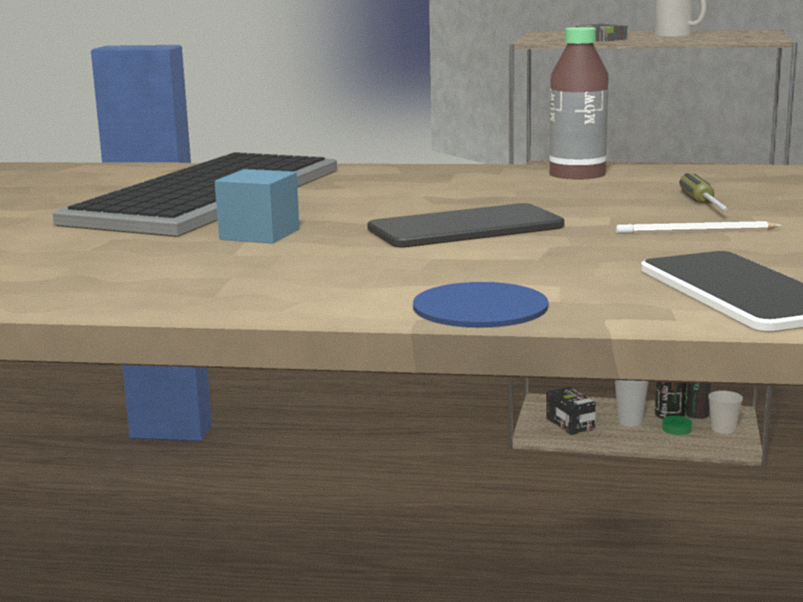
whether the cube seen at (257, 206) is farther from the viewer than the phone seen at (733, 288) yes
Which is at less depth: the point at (701, 536) or the pencil seen at (695, 227)? Reply in plain English. The pencil seen at (695, 227) is the nearer one.
Between the point at (245, 234) and the point at (432, 189), which is further from where the shot was taken? Reply in plain English. The point at (432, 189), by depth.
What depth would a depth sensor at the camera report for the point at (192, 211), in m? Reply in plain English. Close to 1.008 metres.
